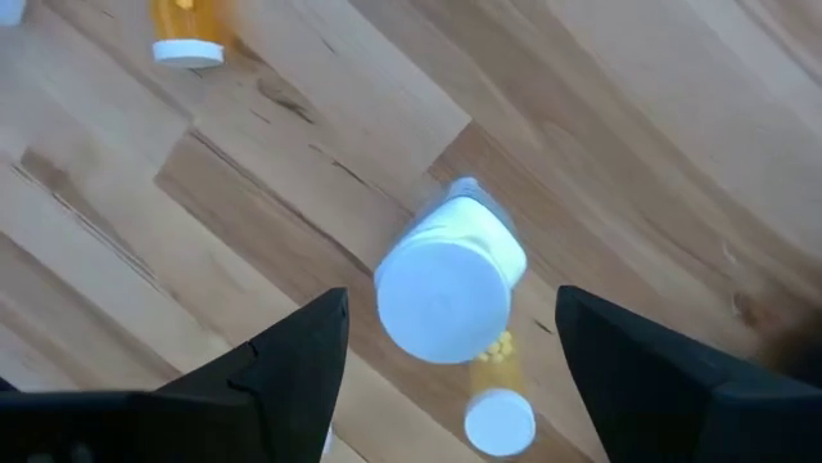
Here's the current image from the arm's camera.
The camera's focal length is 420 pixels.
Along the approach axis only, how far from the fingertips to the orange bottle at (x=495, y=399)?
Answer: About 0.030m
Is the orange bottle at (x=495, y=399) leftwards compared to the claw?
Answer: No
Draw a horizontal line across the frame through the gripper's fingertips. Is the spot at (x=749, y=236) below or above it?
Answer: Above
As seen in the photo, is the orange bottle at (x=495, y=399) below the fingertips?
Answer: Yes
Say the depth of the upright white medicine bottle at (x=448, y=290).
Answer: About 0.114m
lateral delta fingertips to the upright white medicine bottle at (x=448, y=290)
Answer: 0.002m left
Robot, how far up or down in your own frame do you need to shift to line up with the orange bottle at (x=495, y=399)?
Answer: 0.059m down
